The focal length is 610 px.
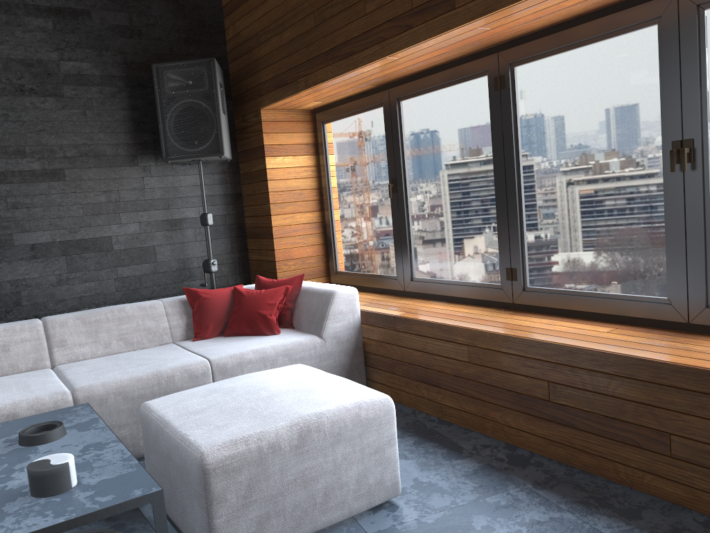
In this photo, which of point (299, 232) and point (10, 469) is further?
point (299, 232)

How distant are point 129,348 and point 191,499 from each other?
1771 mm

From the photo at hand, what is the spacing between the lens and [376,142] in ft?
14.0

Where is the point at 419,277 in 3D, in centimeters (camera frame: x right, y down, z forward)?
(43, 8, 405)

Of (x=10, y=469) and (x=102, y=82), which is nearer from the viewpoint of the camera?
(x=10, y=469)

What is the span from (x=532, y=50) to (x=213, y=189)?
9.25 ft

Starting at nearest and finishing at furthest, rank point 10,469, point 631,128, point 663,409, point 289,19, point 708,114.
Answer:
point 10,469 < point 663,409 < point 708,114 < point 631,128 < point 289,19

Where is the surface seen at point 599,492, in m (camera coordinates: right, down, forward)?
(0.95, 0.88, 2.38)

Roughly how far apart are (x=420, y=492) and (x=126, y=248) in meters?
3.07

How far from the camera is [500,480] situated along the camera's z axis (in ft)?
8.37

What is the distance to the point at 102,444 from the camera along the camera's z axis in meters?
2.16

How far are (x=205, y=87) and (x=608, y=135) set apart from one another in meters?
2.77

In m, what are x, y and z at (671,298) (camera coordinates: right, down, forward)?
(1.35, 0.14, 2.63)

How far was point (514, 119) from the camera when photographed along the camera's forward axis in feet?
10.6

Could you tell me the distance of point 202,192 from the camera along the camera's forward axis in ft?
15.0

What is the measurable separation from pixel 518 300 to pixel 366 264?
1.47 metres

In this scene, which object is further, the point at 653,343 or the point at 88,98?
the point at 88,98

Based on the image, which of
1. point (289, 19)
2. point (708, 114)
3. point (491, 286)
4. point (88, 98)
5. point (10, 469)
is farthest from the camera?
point (88, 98)

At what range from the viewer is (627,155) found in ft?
8.97

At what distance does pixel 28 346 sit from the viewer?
3.41m

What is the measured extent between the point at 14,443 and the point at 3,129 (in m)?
2.70

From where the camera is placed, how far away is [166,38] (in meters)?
4.72

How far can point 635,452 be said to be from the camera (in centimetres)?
236
